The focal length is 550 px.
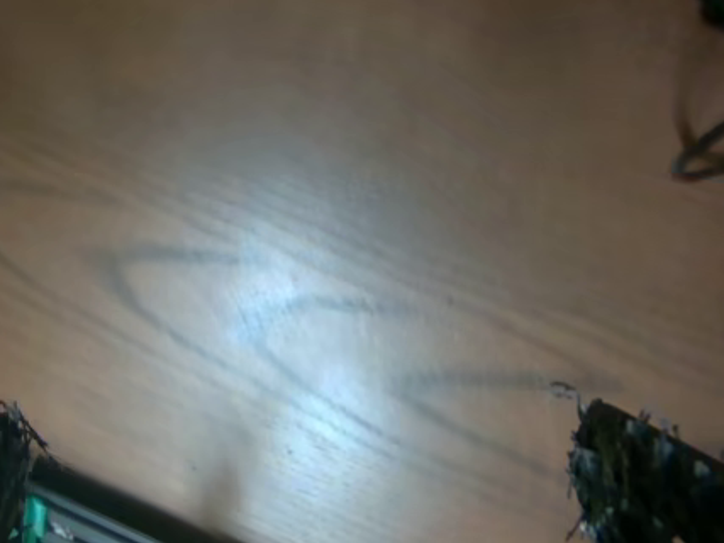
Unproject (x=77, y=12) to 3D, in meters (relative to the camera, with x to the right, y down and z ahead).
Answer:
(-0.154, -0.141, 0.277)

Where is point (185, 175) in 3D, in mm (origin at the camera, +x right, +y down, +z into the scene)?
(-98, -53, 296)

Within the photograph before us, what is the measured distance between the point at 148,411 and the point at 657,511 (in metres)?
0.322

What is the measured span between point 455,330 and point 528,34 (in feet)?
0.484

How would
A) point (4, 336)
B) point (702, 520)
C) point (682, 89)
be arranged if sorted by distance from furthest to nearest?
point (4, 336) → point (682, 89) → point (702, 520)

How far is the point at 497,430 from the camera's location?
1.038ft

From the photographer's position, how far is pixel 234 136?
286 mm

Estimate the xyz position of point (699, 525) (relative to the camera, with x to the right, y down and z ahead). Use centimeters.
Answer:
(4.1, 3.1, 7.4)

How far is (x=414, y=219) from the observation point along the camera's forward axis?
0.946 ft

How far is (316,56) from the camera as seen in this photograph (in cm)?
27.0

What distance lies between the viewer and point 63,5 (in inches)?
10.87

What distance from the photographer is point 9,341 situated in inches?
13.50

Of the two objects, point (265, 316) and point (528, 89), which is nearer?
point (528, 89)

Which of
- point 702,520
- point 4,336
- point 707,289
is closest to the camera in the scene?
point 702,520

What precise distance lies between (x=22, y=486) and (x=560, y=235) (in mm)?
253

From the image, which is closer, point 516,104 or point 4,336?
point 516,104

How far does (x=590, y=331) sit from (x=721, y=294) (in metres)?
0.058

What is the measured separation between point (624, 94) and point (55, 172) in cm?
30.2

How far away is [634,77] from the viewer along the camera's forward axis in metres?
0.259

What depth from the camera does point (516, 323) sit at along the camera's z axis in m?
0.298

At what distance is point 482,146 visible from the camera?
274 millimetres
